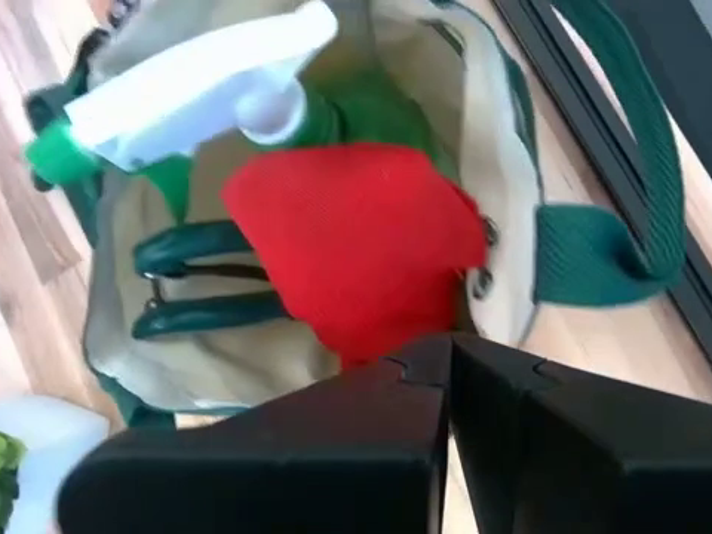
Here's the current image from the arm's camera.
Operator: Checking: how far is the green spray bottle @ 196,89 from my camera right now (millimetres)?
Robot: 140 millimetres.
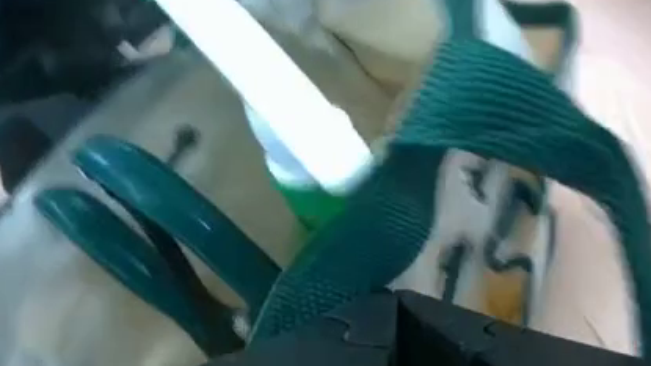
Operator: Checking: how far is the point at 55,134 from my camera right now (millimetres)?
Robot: 200 millimetres.
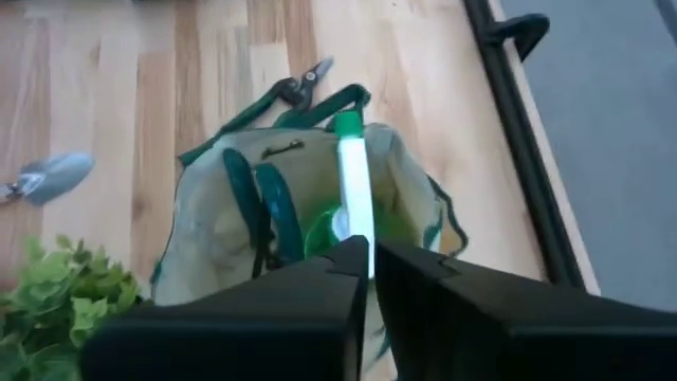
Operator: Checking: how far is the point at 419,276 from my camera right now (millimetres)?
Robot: 69 millimetres.
